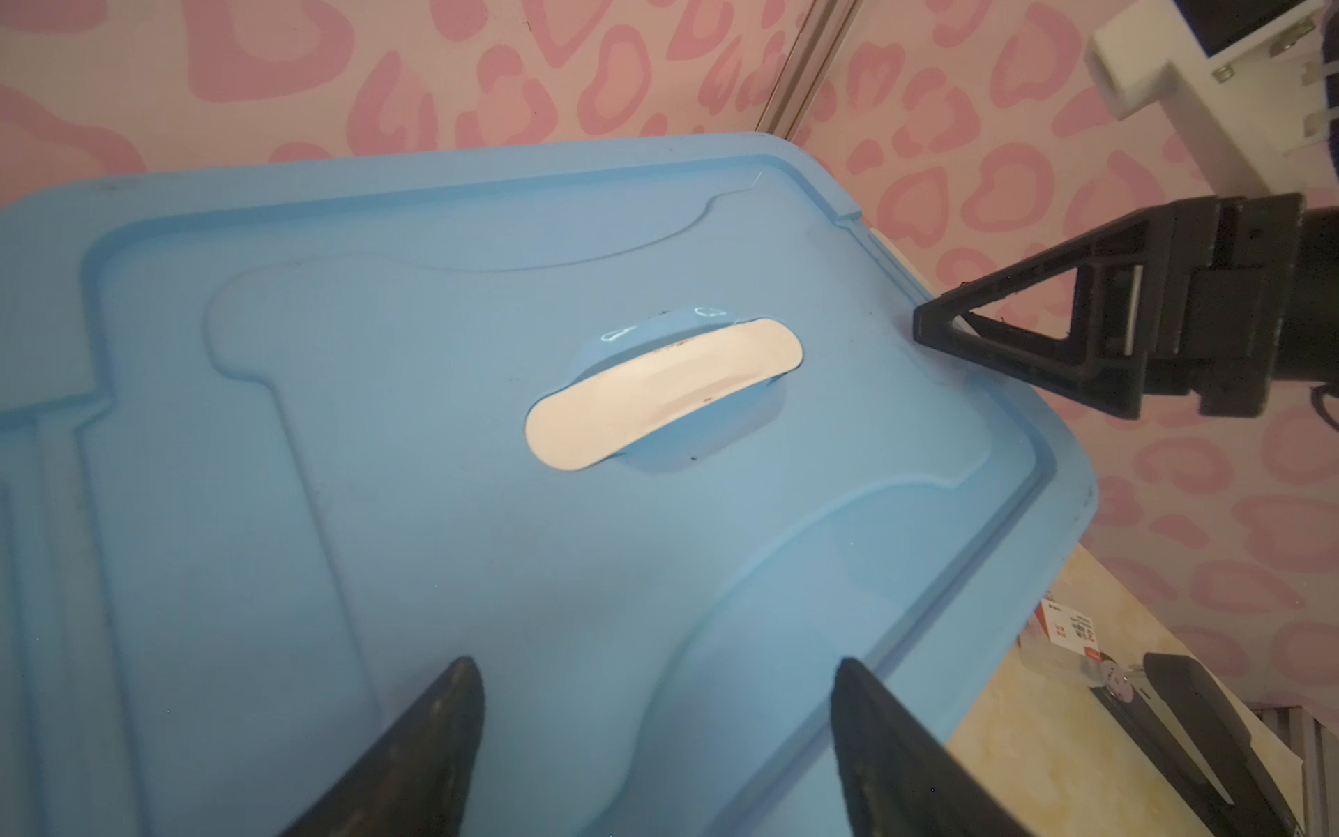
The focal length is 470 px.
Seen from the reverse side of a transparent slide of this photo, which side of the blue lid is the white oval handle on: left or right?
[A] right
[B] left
B
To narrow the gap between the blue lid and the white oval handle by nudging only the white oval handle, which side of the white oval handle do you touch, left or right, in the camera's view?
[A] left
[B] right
B
